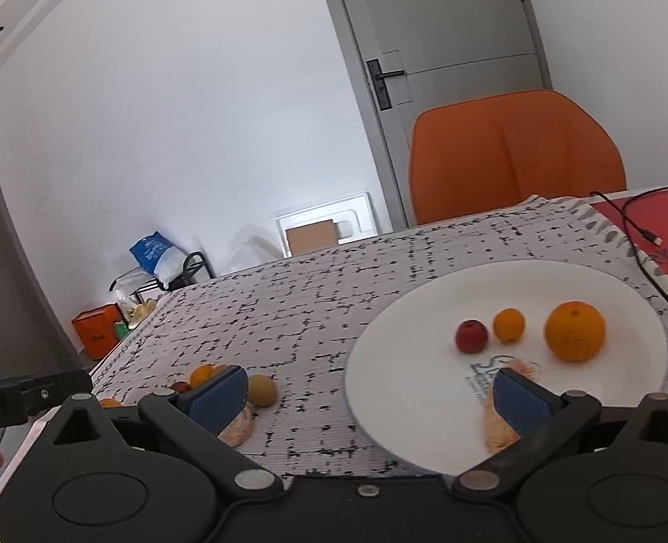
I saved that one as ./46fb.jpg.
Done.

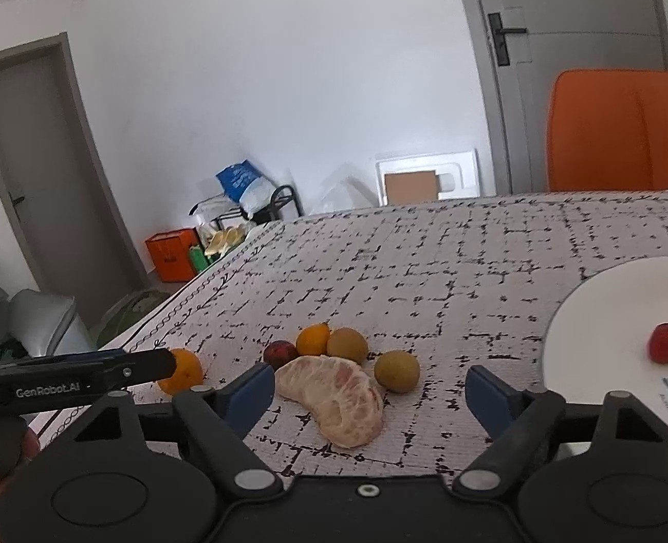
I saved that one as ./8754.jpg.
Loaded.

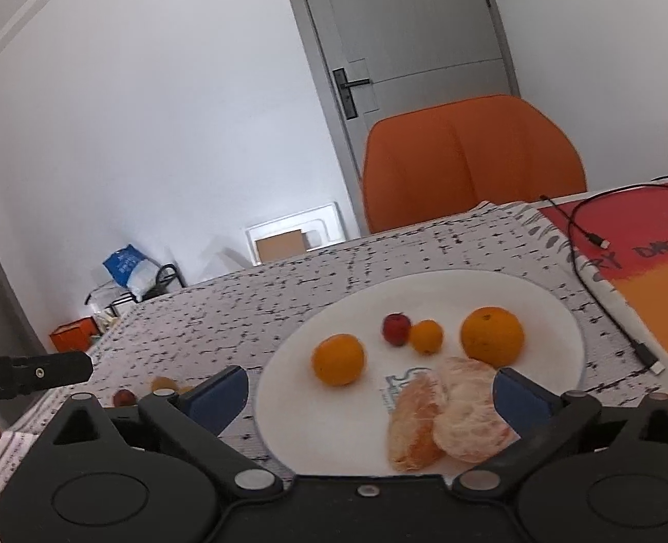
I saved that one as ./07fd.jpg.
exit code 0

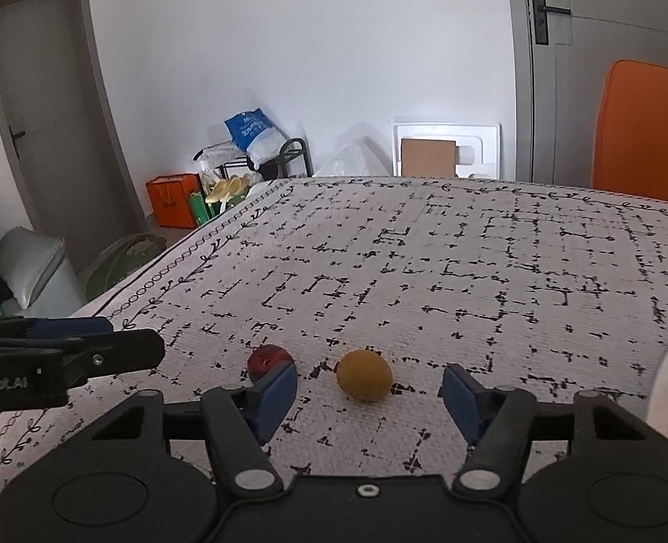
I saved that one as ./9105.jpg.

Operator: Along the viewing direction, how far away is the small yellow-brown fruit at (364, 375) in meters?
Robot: 0.180 m.
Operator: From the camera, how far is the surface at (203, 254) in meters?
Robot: 0.366 m.
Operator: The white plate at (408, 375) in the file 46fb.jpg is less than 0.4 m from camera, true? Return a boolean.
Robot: True
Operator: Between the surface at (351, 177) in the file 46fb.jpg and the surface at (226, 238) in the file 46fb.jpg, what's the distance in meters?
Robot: 0.738 m.
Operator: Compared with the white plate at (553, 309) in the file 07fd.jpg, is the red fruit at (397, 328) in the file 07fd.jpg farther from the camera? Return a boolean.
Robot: True
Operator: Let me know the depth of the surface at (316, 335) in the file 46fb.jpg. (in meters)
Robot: 0.357 m.
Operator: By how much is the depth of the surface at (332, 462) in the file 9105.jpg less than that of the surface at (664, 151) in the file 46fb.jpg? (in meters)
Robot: 0.557 m.
